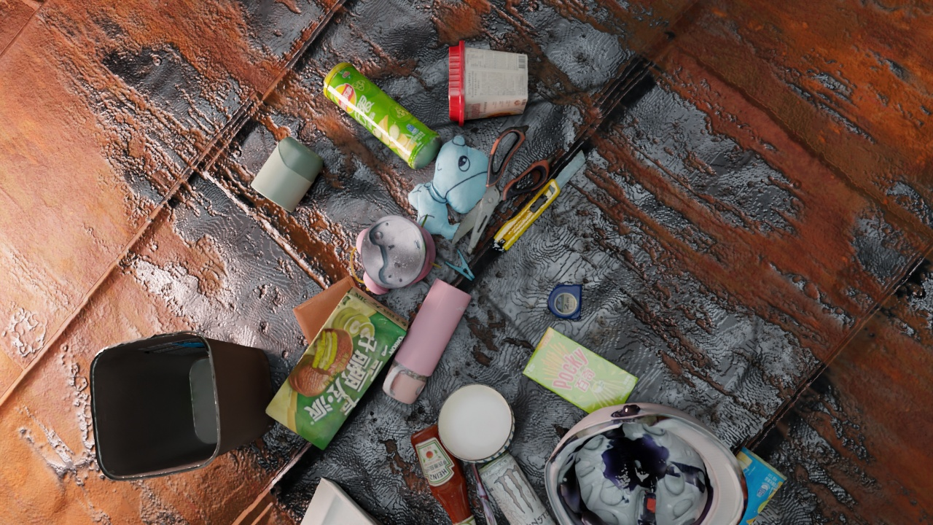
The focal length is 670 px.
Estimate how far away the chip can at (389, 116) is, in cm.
111.9
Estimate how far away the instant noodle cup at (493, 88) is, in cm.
107.7
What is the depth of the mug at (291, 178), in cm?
114.3
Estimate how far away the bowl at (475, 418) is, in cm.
102.3
